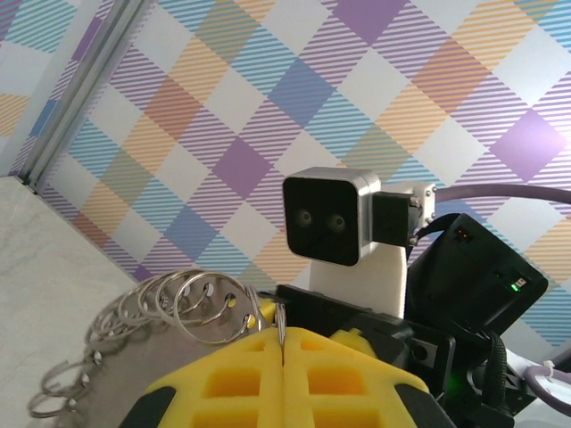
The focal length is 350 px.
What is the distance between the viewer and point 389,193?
15.6 cm

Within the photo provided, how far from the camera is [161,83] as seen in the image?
665 mm

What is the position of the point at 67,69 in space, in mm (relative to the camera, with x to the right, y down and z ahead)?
(-390, -267, 634)

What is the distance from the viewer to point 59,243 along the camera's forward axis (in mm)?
626

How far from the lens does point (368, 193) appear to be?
15.5cm

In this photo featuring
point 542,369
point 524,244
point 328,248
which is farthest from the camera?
point 524,244

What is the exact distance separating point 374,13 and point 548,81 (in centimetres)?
29.7

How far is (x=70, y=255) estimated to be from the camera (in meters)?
0.624

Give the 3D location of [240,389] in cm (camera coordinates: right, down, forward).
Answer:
(-0.8, 3.6, 7.2)

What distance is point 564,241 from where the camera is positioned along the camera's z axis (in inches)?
23.71

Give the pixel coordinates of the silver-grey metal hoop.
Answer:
(161, 299)

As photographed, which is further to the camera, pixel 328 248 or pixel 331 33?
pixel 331 33

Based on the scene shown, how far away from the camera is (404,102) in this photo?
0.597m

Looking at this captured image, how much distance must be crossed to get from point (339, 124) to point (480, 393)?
1.598 ft

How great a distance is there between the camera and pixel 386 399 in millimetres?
59

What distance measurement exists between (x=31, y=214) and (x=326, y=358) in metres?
0.730

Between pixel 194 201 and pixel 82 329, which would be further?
pixel 194 201

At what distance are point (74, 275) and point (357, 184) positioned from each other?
0.599 meters
